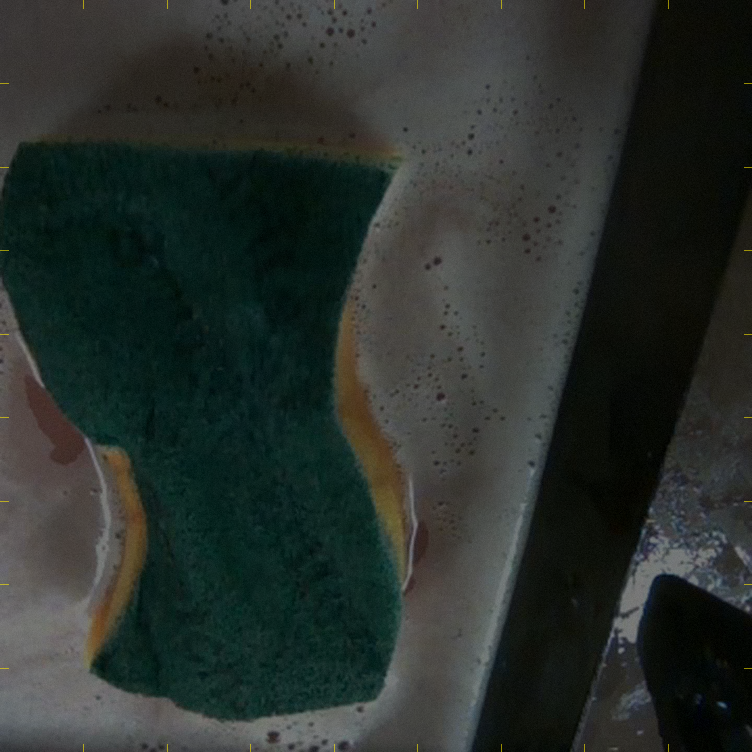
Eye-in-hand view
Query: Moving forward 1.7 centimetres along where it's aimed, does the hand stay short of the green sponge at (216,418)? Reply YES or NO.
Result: YES
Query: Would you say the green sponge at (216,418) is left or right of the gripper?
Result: Left
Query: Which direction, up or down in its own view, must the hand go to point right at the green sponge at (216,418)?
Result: Up
